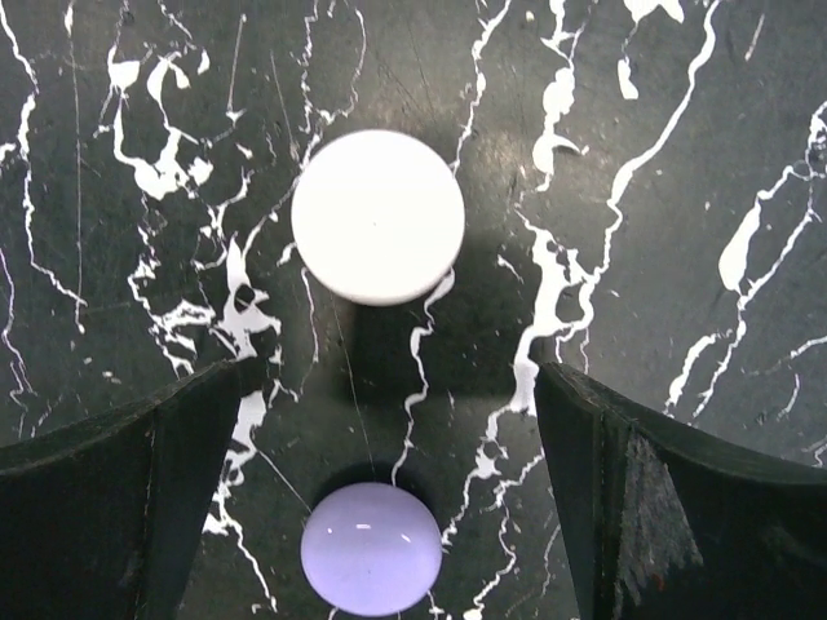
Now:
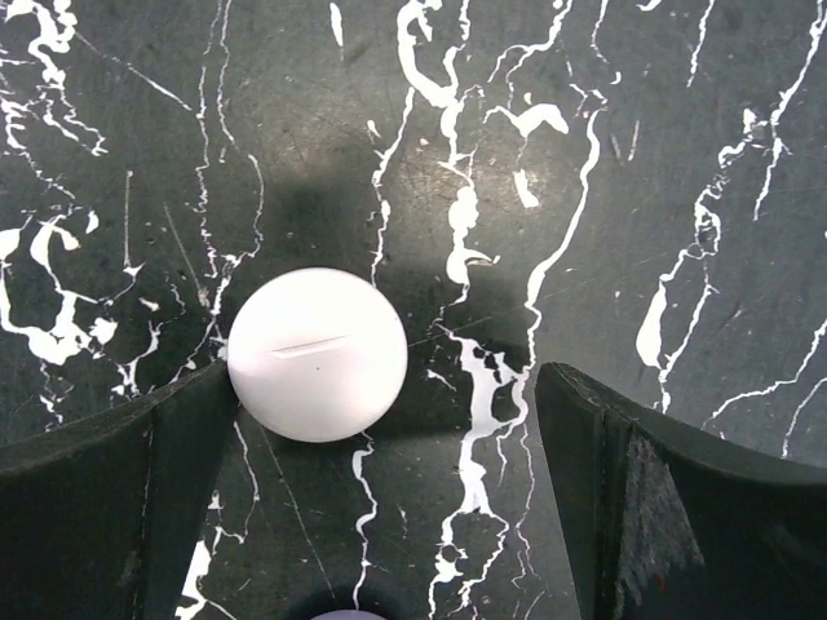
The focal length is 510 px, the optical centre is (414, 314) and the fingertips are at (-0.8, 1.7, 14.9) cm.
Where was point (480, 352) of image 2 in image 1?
[553, 245]
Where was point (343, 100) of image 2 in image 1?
out of view
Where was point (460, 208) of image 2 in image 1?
[556, 91]
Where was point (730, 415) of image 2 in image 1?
[810, 358]
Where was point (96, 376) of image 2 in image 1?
[188, 215]
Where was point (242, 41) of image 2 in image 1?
out of view
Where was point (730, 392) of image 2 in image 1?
[814, 332]
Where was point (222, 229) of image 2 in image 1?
[321, 84]
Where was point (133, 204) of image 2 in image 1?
[243, 50]
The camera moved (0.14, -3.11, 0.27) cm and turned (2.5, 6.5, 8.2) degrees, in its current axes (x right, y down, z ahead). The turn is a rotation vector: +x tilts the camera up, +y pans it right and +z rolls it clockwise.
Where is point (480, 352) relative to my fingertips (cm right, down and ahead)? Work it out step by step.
Same point in image 1: (553, 245)
Lens distortion: small
Without the rotation = (553, 245) rotated by (-2.5, -6.5, -8.2) degrees = (483, 254)
Shift in y = 254 - 352 = -98 px
Pixels from centre = 254 - 314 = -60 px
Depth = (focal length · move down - pixels from centre · move ahead) / shift = (510 · (-3.11) - (-60) · 0.27) / (-98) = (-1586.1 - (-16.2)) / (-98) = -1569.9 / (-98) = 16.0 cm
Right of the camera = (x - centre x) · depth / focal length = (480 - 414) · 16.0 / 510 = 2.1 cm
Down from the camera = (y - centre y) · depth / focal length = (352 - 314) · 16.0 / 510 = 1.2 cm
Offset = (right, down, depth) - fingertips = (2.1, 1.2, 16.0) - (-0.8, 1.7, 14.9) = (2.9, -0.5, 1.1) cm
Is that point where the fingertips would close? maybe
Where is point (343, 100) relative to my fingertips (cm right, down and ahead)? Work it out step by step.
Same point in image 1: out of view, so can't triangulate
Depth by eye ≈ 13.9 cm
Right of the camera = (x - centre x) · depth / focal length = (343 - 414) · 13.9 / 510 = -1.9 cm
Down from the camera = (y - centre y) · depth / focal length = (100 - 314) · 13.9 / 510 = -5.8 cm
Offset = (right, down, depth) - fingertips = (-1.9, -5.8, 13.9) - (-0.8, 1.7, 14.9) = (-1.1, -7.5, -1.0) cm
Is that point where the fingertips would close? no
